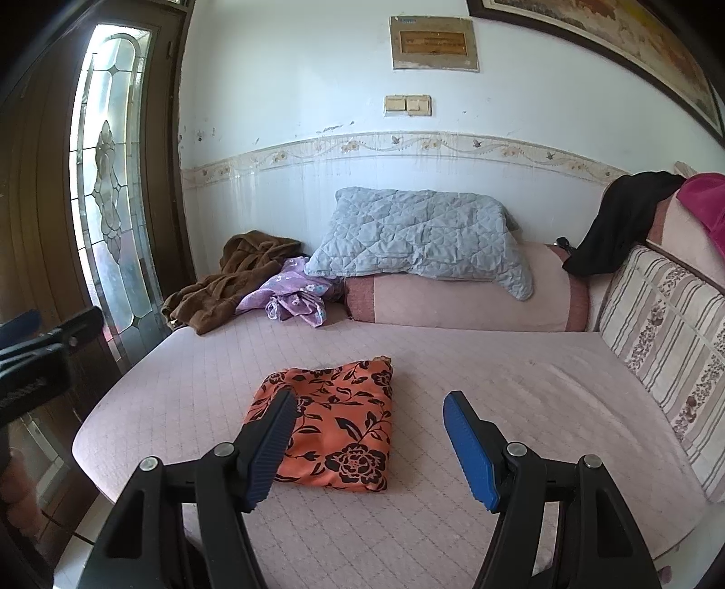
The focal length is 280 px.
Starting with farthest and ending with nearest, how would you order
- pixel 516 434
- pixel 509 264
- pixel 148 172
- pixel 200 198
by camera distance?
pixel 200 198
pixel 148 172
pixel 509 264
pixel 516 434

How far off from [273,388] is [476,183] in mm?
912

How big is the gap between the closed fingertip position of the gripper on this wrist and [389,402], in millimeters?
355

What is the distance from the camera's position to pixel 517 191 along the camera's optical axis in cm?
83.1

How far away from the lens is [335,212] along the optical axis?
0.84m

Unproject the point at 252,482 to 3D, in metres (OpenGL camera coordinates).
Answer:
(-0.035, -0.049, -0.068)

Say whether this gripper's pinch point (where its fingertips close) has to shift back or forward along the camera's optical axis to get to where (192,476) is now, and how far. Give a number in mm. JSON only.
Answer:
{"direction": "back", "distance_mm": 65}

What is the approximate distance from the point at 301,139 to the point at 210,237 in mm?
652

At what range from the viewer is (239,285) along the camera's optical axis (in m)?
0.83

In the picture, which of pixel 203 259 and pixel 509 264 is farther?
pixel 203 259

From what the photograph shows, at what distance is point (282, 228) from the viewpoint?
1.08m

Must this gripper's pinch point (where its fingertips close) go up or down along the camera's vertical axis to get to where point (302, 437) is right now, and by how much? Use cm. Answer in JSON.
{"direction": "down", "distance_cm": 13.0}

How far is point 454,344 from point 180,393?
0.67 m

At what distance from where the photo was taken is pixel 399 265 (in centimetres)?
72.1

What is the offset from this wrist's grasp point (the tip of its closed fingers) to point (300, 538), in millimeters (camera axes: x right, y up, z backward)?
(-87, -243, -137)

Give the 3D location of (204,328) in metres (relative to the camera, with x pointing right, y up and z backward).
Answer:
(-0.483, -0.029, -0.727)

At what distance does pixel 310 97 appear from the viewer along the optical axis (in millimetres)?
812

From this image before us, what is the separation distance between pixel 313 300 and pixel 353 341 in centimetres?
16.5

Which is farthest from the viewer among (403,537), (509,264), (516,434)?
(509,264)

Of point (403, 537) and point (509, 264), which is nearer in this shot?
point (403, 537)

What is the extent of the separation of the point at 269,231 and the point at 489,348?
3.158 ft

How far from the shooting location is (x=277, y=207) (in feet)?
3.42

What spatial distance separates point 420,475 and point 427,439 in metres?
0.07

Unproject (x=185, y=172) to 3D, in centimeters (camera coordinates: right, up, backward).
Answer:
(-84.9, 68.1, -95.8)

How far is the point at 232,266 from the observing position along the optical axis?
1.02 metres

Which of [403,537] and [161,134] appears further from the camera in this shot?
[161,134]

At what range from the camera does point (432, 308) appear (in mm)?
772
